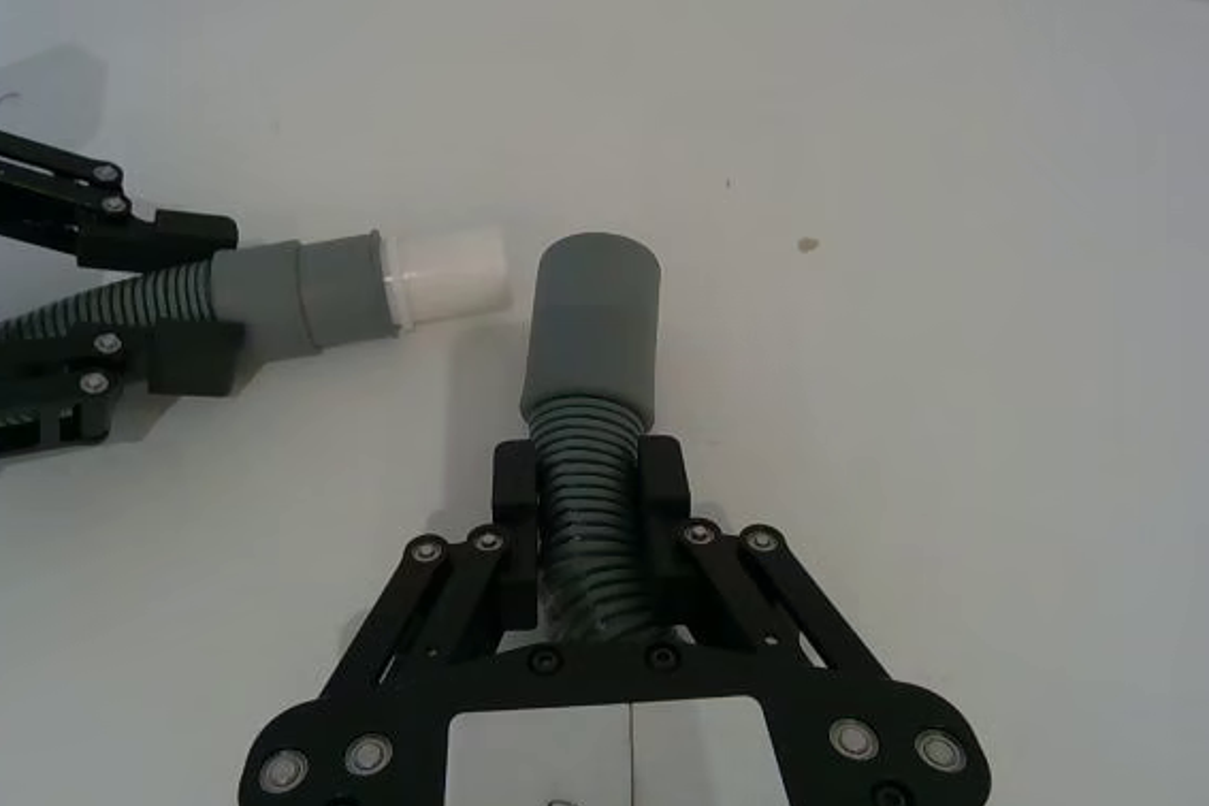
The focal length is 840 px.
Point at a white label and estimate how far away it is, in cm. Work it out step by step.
Pixel: (625, 802)
Edge pixels: (446, 791), (783, 791)
Size in the image = 783 - 446 = 337 px
Actual size ≈ 3.9 cm
Distance from the camera = focal length × actual size / size in the image = 840 × 3.9 / 337 = 9.7 cm
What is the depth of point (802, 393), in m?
0.164
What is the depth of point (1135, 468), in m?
0.152
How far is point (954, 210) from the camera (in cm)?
18.6
